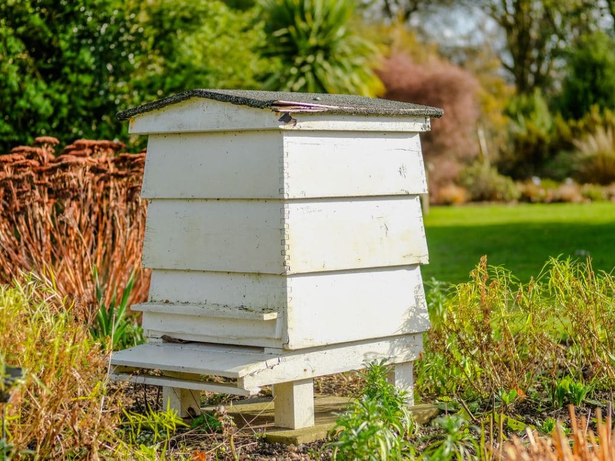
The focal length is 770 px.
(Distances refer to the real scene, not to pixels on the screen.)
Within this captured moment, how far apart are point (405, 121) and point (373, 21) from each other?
2777 cm

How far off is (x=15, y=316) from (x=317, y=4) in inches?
487

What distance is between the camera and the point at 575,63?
21849 millimetres

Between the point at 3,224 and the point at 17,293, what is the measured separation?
2.70 metres

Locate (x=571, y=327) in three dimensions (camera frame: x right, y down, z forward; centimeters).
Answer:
(139, 51, 408)

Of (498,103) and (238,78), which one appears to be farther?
(498,103)

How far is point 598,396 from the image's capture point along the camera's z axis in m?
3.74

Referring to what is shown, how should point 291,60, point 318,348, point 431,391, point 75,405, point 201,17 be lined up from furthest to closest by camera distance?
point 291,60, point 201,17, point 431,391, point 318,348, point 75,405

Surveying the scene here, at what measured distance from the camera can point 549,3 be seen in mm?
20616

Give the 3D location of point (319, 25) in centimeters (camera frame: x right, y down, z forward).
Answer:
(22, -380, 1429)

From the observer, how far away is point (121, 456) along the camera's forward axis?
2761 millimetres

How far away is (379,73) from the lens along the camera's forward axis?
67.6 feet

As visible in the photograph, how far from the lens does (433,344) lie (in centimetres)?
372

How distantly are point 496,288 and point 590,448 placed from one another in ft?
2.67

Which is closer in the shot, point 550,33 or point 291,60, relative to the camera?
point 291,60

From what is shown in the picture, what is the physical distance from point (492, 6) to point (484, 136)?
25.2 ft

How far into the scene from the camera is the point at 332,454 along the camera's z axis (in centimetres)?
264

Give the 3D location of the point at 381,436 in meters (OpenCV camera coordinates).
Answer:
(0.24, 0.67, 2.52)

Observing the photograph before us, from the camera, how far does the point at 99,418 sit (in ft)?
8.71

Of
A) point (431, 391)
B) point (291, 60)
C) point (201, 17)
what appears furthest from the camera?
point (291, 60)

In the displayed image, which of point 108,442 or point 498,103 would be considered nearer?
point 108,442

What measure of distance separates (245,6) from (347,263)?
2067cm

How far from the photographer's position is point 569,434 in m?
3.14
